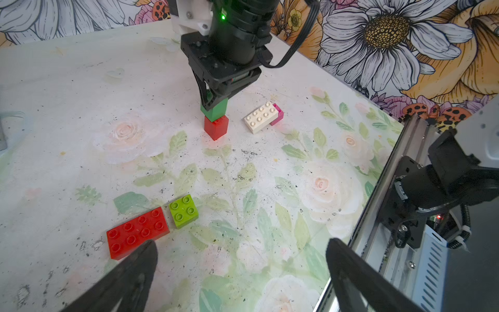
<question>If I tell someone standing where the camera is to look right of the pink brick located at column 278, row 113 to find the lime brick located at column 183, row 207, is that correct advice?
a: no b: yes</question>
<answer>a: no</answer>
<question>Is this statement true or false: the pink brick located at column 278, row 113 is not to the right of the long red brick located at column 137, row 232?
a: true b: false</question>
<answer>b: false</answer>
<question>Which side of the lime brick located at column 183, row 207, right or left in the camera view, faces away from the white brick located at column 260, row 117?
a: left b: right</question>
<answer>a: left</answer>
<question>With depth measured from the camera, does `depth(the long red brick located at column 137, row 232) < depth(the white brick located at column 260, row 117)` hold?
a: no b: yes</question>
<answer>b: yes</answer>
<question>If the white brick located at column 260, row 117 slid into the long red brick located at column 137, row 232, which way would the long red brick located at column 137, row 232 get knocked from the camera's view, right or left?
a: left b: right</question>
<answer>a: left</answer>
<question>Sorting the lime brick located at column 183, row 207 and the white brick located at column 260, row 117 by pixel row counted from the top, smallest first, which ends up first in the list: the lime brick located at column 183, row 207 or the white brick located at column 260, row 117?
a: the white brick b: the lime brick</question>
<answer>a: the white brick</answer>
